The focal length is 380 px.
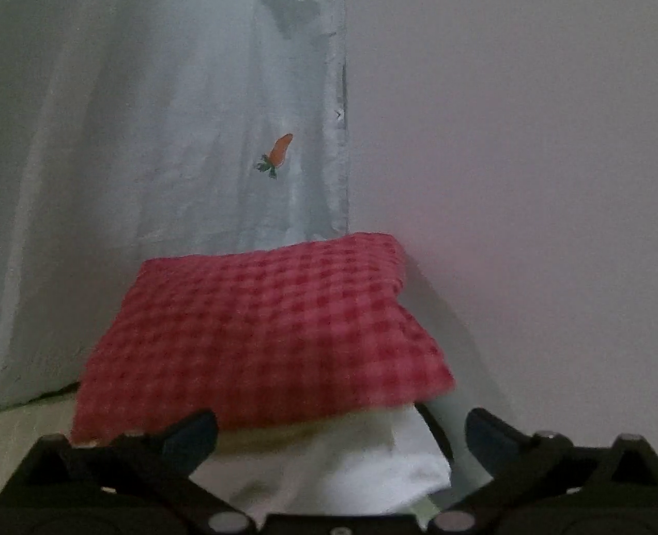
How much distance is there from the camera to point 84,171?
12.63 inches

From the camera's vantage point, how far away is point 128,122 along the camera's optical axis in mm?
321

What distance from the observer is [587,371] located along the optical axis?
182 millimetres

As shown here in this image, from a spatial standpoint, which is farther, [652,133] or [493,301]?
[493,301]

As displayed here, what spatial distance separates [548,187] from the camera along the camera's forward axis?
19.5 cm

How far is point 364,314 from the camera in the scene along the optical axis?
0.26 m

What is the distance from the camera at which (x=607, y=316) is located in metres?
0.17

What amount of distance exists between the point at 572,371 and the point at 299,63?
0.36 metres

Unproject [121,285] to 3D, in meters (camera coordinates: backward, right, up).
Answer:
(-0.380, -0.226, -0.013)

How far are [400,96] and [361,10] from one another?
0.12 meters

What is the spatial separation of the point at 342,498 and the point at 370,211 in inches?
11.01

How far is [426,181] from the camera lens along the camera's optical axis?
1.003 ft

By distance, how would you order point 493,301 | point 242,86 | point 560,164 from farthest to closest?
point 242,86
point 493,301
point 560,164

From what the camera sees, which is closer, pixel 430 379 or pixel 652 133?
pixel 652 133

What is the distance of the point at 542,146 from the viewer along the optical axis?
0.628 ft

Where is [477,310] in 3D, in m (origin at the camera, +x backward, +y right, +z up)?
(-0.272, 0.110, -0.030)

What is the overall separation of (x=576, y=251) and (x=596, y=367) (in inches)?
2.62

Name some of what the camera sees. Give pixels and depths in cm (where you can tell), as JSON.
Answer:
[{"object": "red checked cloth", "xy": [259, 335]}, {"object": "bare wall", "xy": [569, 165], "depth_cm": 17.7}, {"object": "pale curtain", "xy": [156, 165], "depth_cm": 35.2}]
